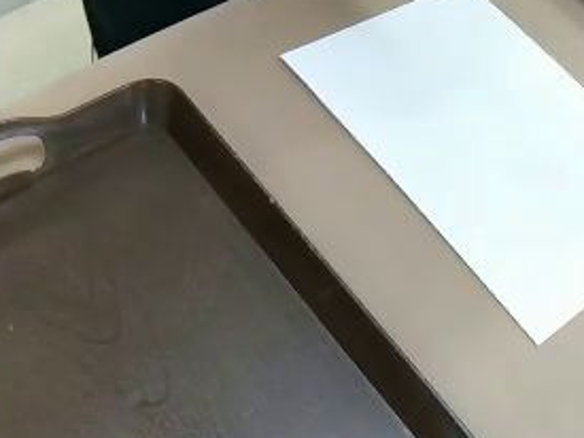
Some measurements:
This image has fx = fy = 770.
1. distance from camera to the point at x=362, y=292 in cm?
50.0 cm
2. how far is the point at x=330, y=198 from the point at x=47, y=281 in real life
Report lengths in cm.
20.1 cm
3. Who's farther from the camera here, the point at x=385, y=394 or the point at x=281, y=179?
the point at x=281, y=179
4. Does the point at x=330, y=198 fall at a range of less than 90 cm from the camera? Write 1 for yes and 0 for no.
1
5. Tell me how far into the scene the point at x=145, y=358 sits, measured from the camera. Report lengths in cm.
45.3 cm
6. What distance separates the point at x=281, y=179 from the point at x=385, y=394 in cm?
17.1 cm
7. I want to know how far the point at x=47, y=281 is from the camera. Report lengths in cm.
47.2 cm
